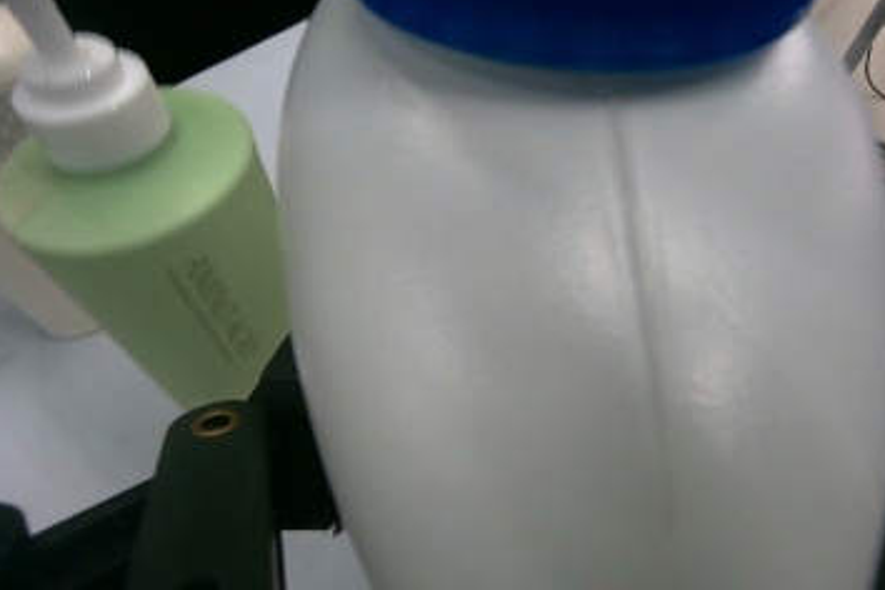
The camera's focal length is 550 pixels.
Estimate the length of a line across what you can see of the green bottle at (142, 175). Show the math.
Real size ≈ 7.6 cm
Opposite edges: (48, 270), (218, 100)
Apparent size = sqrt((218 - 48)^2 + (270 - 100)^2) = 240 px
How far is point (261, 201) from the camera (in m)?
0.184
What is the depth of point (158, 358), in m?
0.199
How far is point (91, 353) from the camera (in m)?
0.337
